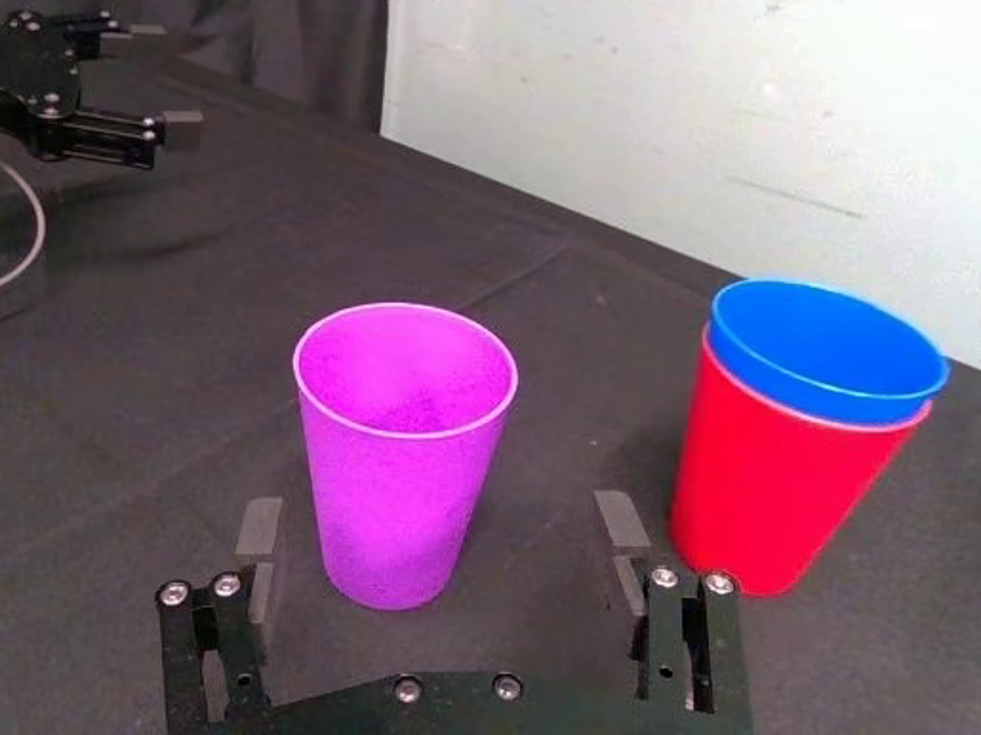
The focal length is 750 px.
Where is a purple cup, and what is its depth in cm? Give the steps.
Position in the image: (406, 383)
Endpoints: (395, 304), (439, 592)
Span in pixels = sqrt((439 - 395)^2 + (592 - 304)^2) = 291 px
Physical span ≈ 9.3 cm
Depth = focal length * physical span / span in pixels = 750 * 9.3 / 291 = 24.0 cm
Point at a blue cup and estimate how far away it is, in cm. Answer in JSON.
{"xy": [816, 349], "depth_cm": 25.3}
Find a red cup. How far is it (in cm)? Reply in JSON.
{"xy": [774, 476], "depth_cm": 21.8}
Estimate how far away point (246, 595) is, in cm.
15.2
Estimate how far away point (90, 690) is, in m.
0.207
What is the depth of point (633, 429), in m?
0.322
